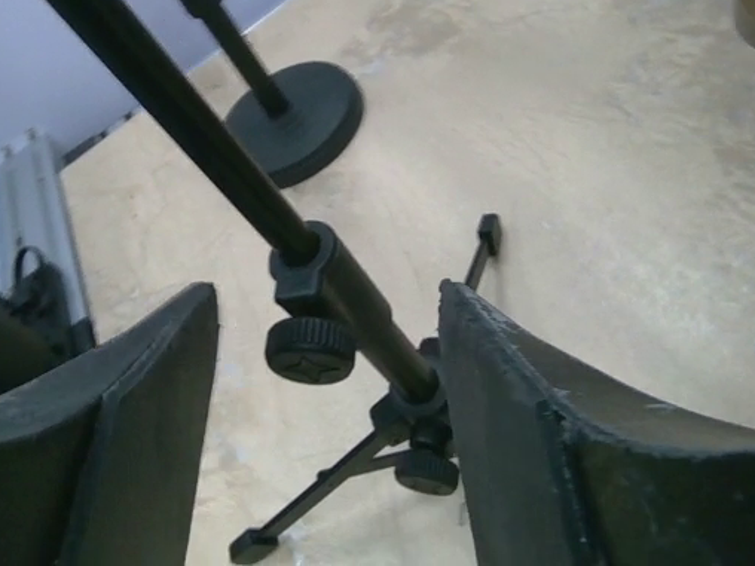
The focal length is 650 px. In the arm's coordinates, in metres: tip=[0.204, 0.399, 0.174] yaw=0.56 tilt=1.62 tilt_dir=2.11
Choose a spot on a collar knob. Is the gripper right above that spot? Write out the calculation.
Collar knob: at (311, 351)
Spot straight below the gripper: (333, 345)
Gap right in the picture ≈ -0.005 m
Gap up in the picture ≈ 0.000 m
Picture right, in the arm's axes = (cos(yaw), sin(yaw)) = (cos(0.56), sin(0.56)) = (0.847, 0.531)
Picture up, in the arm's axes = (-sin(yaw), cos(yaw)) = (-0.531, 0.847)
Move = gap right * picture right + gap up * picture up = -0.005 * (0.847, 0.531) + 0.000 * (-0.531, 0.847) = (-0.004, -0.003) m
New position = tip + move = (0.204, 0.399) + (-0.004, -0.003) = (0.200, 0.396) m
Length of the move = sqrt((-0.004)^2 + (-0.003)^2) = 0.005 m
Lined up (within 0.02 m)? 0.005 < 0.02, so yes
